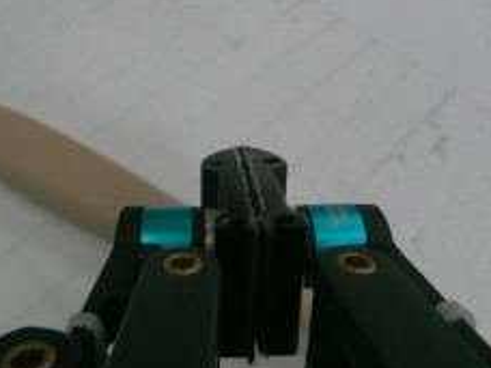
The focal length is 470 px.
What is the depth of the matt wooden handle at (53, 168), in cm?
16.3
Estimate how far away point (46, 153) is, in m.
0.156
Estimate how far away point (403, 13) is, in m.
0.215
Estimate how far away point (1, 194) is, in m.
0.156
